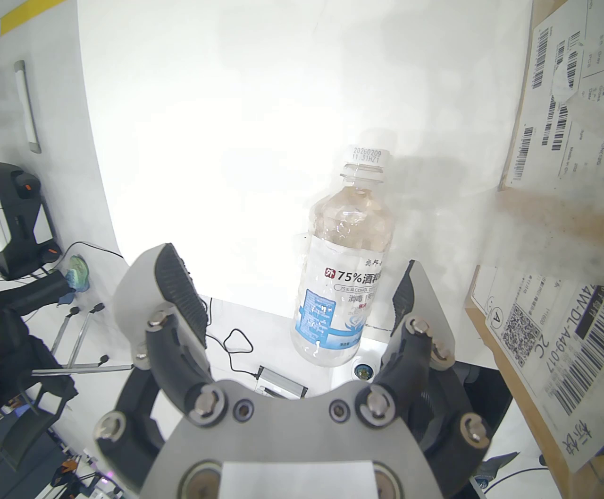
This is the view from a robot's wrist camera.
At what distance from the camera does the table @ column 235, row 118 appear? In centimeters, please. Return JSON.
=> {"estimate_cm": 20.3}
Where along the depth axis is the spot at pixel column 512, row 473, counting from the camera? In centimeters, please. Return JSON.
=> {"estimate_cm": 60.6}
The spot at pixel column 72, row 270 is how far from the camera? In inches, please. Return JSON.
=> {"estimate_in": 55.1}
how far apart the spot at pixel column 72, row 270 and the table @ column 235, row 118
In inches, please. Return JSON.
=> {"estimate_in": 73.1}
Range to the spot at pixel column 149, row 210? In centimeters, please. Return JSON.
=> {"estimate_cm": 27.7}
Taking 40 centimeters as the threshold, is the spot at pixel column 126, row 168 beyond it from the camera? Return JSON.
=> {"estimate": false}
